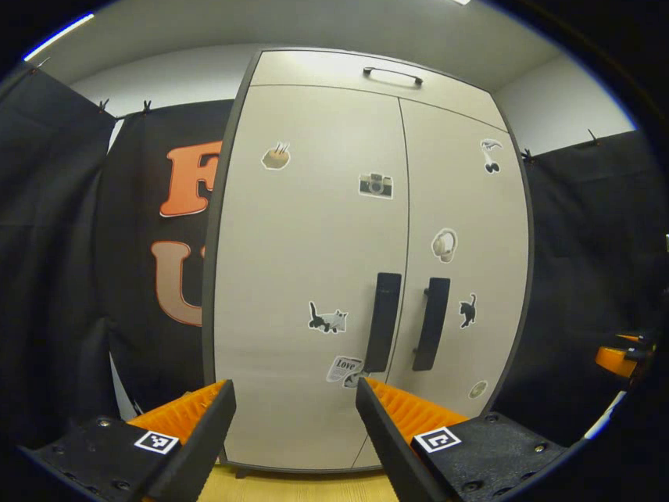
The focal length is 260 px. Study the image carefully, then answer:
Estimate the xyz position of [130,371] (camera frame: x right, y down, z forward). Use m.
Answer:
(-0.787, 0.544, 0.632)

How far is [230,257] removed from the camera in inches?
11.44

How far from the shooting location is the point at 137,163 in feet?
2.29

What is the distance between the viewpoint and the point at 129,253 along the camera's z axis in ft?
2.21

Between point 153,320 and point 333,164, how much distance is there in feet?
2.78

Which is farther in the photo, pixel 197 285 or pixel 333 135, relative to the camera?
pixel 197 285

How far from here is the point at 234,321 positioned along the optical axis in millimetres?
284

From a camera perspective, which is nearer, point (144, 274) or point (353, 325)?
point (353, 325)

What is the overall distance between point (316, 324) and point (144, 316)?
0.78m

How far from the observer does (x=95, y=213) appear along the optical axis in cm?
58.9

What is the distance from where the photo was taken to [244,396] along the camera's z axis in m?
0.28

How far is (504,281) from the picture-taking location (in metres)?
0.37

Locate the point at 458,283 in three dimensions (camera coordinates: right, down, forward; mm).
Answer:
(189, 52, 343)

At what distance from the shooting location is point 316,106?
33.7cm

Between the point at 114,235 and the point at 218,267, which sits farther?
the point at 114,235

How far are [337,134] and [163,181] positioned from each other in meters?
0.74

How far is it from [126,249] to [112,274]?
0.377ft
